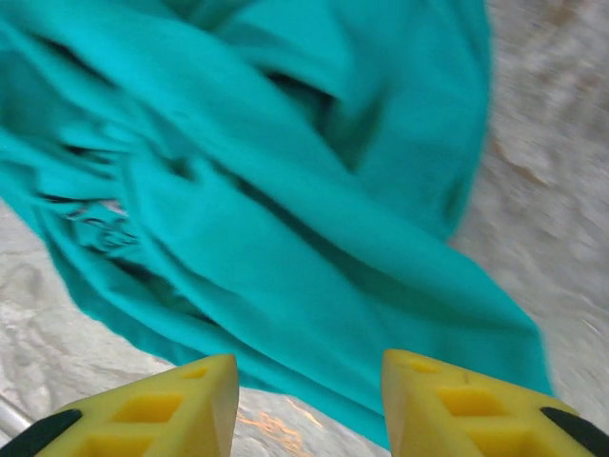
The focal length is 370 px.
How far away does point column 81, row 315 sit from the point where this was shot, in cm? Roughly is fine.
23
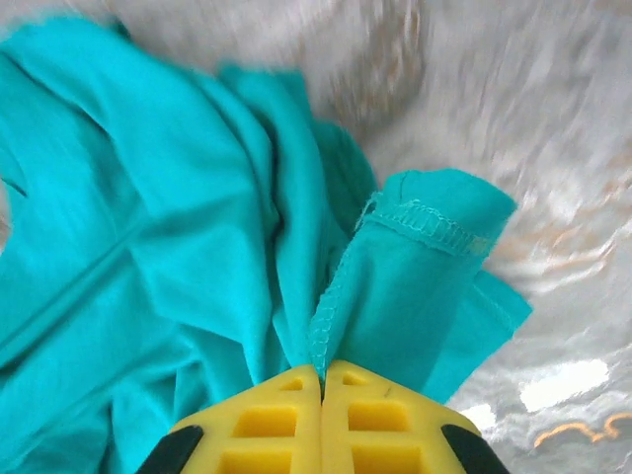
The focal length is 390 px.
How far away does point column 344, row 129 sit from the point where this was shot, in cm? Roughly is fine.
22
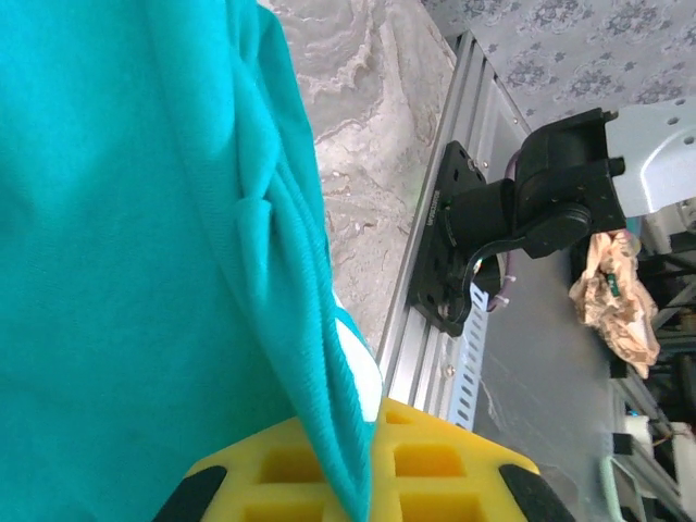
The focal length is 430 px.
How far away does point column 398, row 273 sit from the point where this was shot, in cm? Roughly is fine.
34
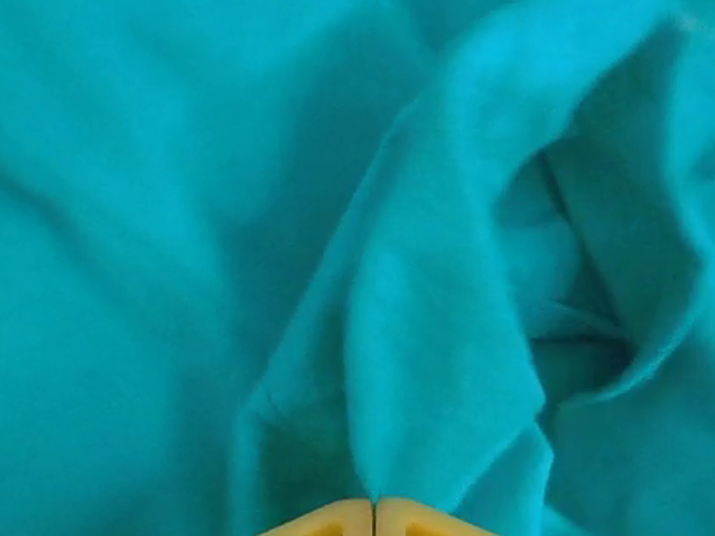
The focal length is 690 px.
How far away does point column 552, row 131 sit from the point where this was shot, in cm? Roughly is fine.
15
